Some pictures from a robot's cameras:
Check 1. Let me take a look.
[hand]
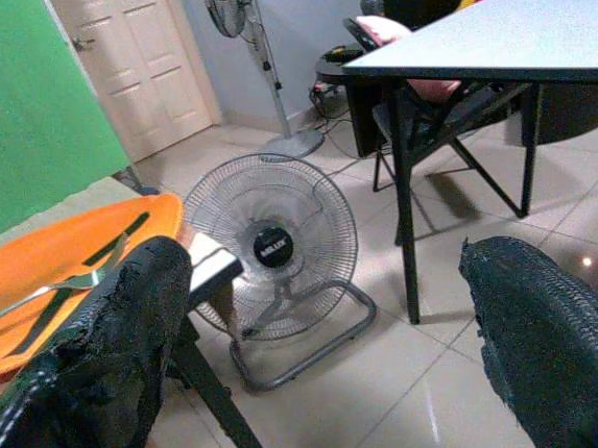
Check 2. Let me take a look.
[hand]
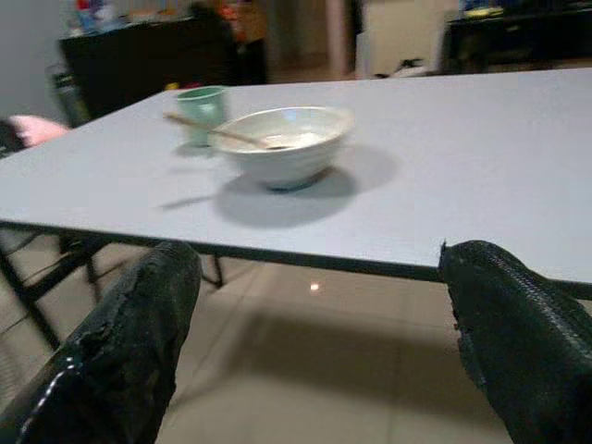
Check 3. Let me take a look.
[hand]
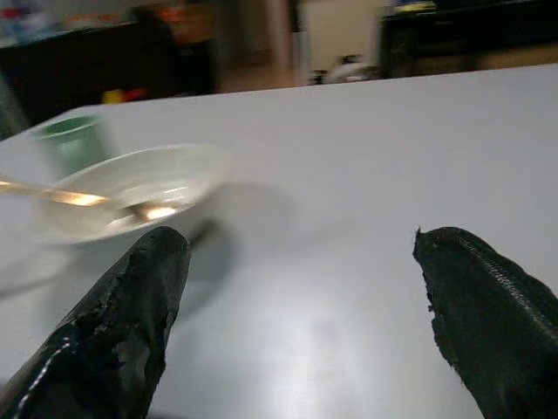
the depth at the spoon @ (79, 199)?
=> The spoon @ (79, 199) sits 298 mm from the camera.
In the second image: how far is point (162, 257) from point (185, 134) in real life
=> The segment joining point (185, 134) and point (162, 257) has a length of 572 mm.
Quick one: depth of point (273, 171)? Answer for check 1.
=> The distance from the camera to point (273, 171) is 996 mm.
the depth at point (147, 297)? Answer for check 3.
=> Looking through the camera, point (147, 297) is about 73 mm away.
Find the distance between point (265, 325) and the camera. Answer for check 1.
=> Point (265, 325) lies at roughly 988 mm from the camera.
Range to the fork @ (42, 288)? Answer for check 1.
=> The camera's distance to the fork @ (42, 288) comes out to 373 mm.
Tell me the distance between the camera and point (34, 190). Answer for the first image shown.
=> Relative to the camera, point (34, 190) sits at a depth of 546 mm.
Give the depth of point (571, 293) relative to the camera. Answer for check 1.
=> Looking through the camera, point (571, 293) is about 69 mm away.
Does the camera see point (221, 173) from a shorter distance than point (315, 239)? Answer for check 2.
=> No
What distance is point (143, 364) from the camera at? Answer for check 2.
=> From the look of it, point (143, 364) is 67 mm from the camera.
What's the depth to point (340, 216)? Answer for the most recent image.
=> Looking through the camera, point (340, 216) is about 321 mm away.
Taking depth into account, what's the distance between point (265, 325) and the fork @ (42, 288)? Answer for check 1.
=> The distance from point (265, 325) to the fork @ (42, 288) is 657 mm.
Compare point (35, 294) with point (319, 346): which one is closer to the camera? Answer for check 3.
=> Looking at point (35, 294) and point (319, 346), what sits nearer the lens is point (319, 346).
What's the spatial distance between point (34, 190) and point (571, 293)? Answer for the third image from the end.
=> The straight-line distance between point (34, 190) and point (571, 293) is 617 mm.
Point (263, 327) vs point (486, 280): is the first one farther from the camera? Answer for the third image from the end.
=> Yes
